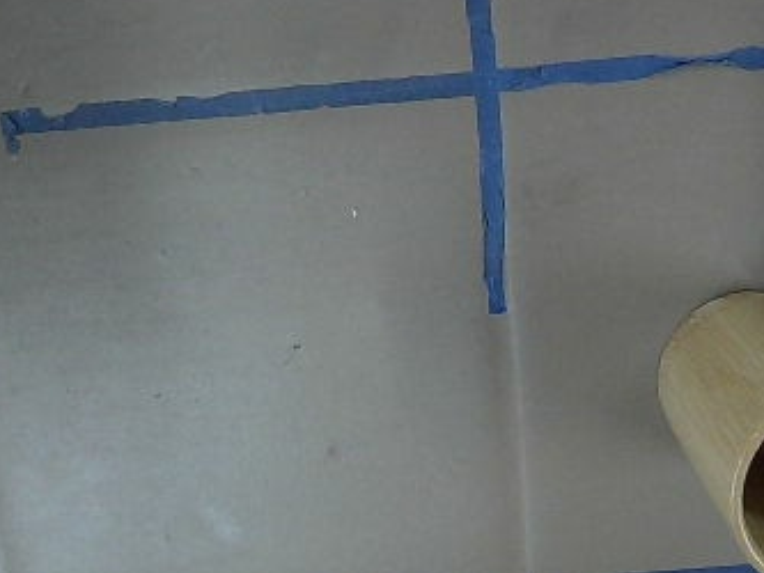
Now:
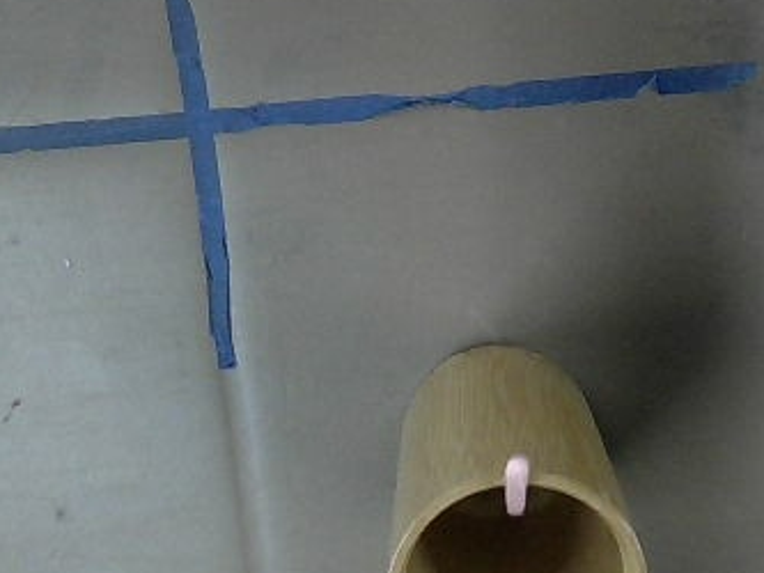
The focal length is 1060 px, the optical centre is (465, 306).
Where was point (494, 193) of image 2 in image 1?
[756, 147]
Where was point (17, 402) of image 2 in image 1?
[297, 345]
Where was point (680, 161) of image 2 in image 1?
out of view
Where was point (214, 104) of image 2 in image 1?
[501, 64]
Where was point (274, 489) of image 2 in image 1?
[533, 428]
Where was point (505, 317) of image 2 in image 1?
[760, 264]
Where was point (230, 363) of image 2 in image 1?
[500, 308]
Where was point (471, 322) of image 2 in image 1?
[727, 269]
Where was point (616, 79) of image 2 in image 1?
out of view
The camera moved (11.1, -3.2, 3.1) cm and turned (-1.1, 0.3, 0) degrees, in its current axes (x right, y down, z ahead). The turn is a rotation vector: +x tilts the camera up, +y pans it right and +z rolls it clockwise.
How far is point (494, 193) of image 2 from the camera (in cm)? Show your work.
Same point in image 1: (756, 147)
Lens distortion: small
Without the rotation = (756, 147) rotated by (1.1, -0.3, 0) degrees = (751, 126)
Shift in x = 751 − 494 = 257 px
Pixels from centre = 751 − 465 = 286 px
Depth = (focal length × move right − pixels from centre × move ahead) / shift = (1060 × 11.1 − 286 × 3.1) / 257 = (11766 − 886.6) / 257 = 10879.4 / 257 = 42.3 cm
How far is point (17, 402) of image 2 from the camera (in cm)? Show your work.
Same point in image 1: (297, 345)
Lens distortion: small
Without the rotation = (297, 345) rotated by (1.1, -0.3, 0) degrees = (291, 325)
Shift in x = 291 − 17 = 274 px
Pixels from centre = 291 − 465 = -174 px
Depth = (focal length × move right − pixels from centre × move ahead) / shift = (1060 × 11.1 − (-174) × 3.1) / 274 = (11766 − (-539.4)) / 274 = 12305.4 / 274 = 44.9 cm
